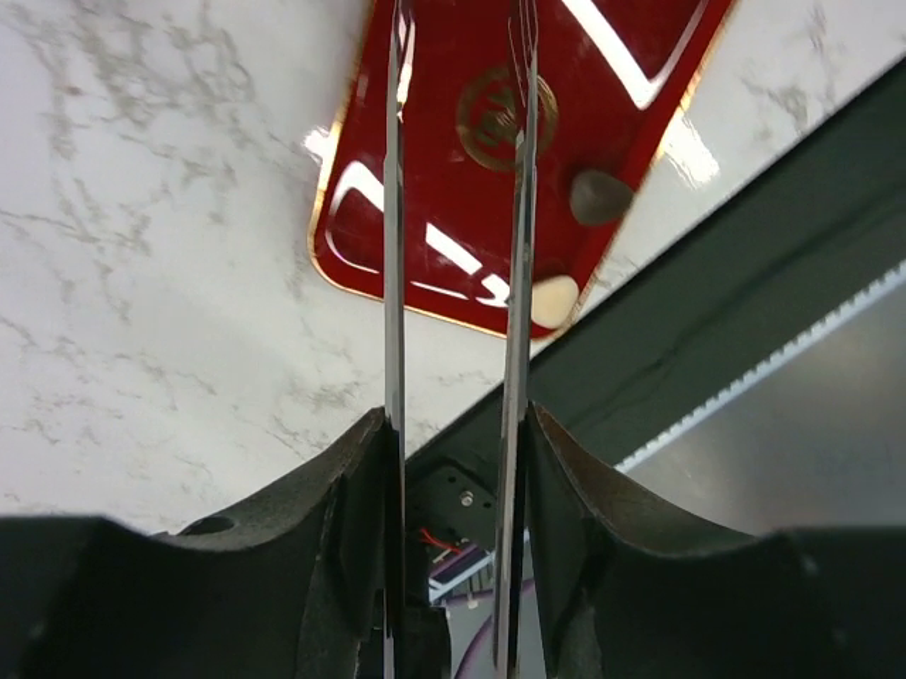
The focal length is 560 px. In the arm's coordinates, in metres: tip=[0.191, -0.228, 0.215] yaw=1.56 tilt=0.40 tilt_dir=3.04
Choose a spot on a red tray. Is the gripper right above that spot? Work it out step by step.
Red tray: at (617, 60)
Where the gripper would land: (445, 216)
Error right in the image ≈ 0.092 m
Error up in the image ≈ 0.083 m
Image right, in the arm's axes = (cos(yaw), sin(yaw)) = (cos(1.56), sin(1.56)) = (0.011, 1.000)
Image up, in the arm's axes = (-sin(yaw), cos(yaw)) = (-1.000, 0.011)
Move = error right × image right + error up × image up = 0.092 × (0.011, 1.000) + 0.083 × (-1.000, 0.011) = (-0.082, 0.093) m
Target = tip + move = (0.191, -0.228) + (-0.082, 0.093) = (0.109, -0.135) m
Distance to move = √((-0.082)² + 0.093²) = 0.124 m
Lined up (within 0.02 m)? 0.124 ≥ 0.02, so no
